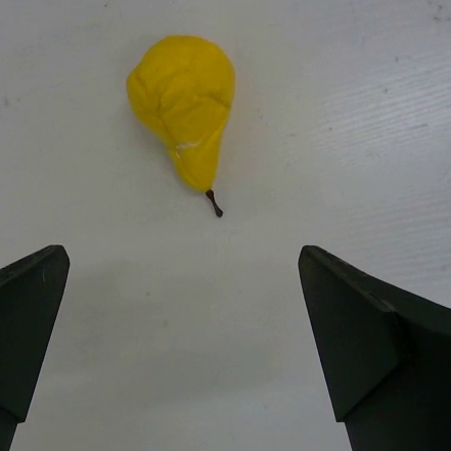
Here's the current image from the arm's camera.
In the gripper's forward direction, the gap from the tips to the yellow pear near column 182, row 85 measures 4.2 in.
